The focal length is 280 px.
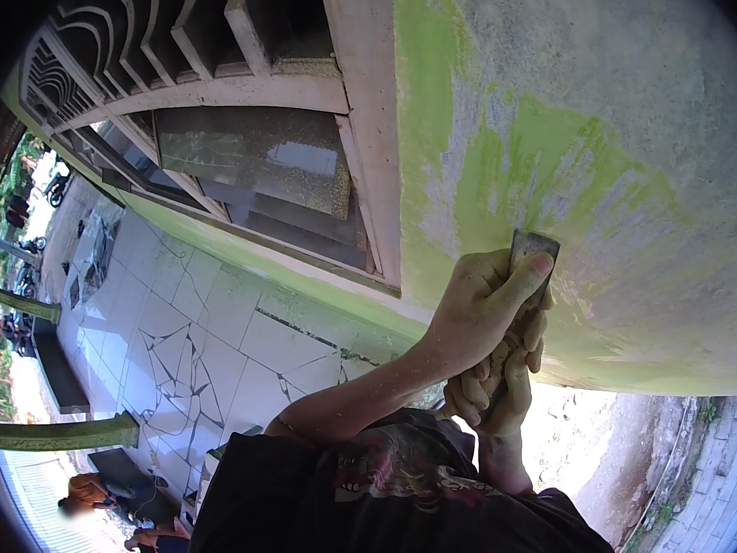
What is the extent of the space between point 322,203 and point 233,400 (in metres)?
2.23

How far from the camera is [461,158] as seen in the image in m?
0.15

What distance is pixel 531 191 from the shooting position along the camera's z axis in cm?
14.5

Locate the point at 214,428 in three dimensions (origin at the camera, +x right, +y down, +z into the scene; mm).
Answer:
(-1333, 1260, 1892)

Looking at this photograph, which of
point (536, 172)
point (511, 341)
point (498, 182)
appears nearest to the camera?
point (536, 172)

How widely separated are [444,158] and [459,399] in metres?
0.21

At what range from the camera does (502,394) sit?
214 millimetres

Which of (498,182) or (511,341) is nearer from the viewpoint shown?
(498,182)

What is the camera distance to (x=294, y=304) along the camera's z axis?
2.13 m

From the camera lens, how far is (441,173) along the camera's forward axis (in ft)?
0.56

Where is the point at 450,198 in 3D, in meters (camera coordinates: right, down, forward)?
(0.059, -0.057, 0.195)

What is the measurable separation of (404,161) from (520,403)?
0.718ft

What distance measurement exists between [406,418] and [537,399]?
195.5 centimetres

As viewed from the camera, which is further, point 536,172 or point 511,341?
point 511,341

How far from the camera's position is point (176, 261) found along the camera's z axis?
8.053 feet

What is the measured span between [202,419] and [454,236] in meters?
2.60

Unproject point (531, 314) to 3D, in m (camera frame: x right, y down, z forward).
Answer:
(0.127, 0.028, 0.192)

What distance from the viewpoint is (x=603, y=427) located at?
5.684 feet

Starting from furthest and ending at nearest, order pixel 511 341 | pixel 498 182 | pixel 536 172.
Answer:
pixel 511 341 → pixel 498 182 → pixel 536 172

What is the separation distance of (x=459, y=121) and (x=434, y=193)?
0.08 m

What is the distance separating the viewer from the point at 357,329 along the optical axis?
2.03 metres

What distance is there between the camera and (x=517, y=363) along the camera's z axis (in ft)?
0.64
